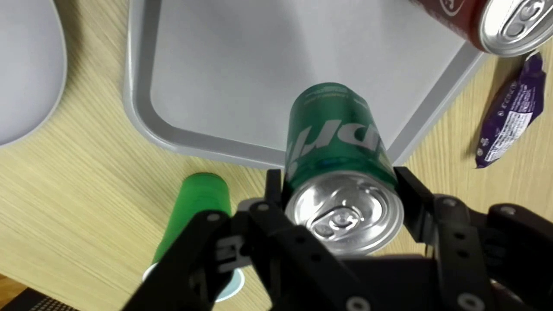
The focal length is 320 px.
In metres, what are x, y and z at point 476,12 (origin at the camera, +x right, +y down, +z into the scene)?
(0.112, -0.081, 0.180)

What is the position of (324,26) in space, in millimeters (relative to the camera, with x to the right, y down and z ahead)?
(39, -111, 271)

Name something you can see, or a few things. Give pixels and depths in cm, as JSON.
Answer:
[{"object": "green Sprite can", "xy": [330, 130], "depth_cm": 16.2}]

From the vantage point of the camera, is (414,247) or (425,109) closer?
(425,109)

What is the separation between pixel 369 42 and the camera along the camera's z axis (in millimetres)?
284

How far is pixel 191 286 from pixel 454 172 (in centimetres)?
40.6

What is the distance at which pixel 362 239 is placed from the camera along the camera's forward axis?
0.492 feet

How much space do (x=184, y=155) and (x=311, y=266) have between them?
0.288 meters

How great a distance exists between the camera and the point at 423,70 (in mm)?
306

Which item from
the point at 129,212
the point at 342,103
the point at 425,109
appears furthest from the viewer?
the point at 129,212

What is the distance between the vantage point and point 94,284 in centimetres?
49.1

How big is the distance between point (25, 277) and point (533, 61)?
68.1cm

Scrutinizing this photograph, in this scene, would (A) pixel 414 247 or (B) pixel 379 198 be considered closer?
(B) pixel 379 198

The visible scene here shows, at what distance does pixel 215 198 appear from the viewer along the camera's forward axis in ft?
1.090

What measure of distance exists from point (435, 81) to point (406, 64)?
0.133ft

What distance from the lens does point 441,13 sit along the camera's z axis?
0.706ft

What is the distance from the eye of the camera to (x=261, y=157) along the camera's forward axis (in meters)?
0.345

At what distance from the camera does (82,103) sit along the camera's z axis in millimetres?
297
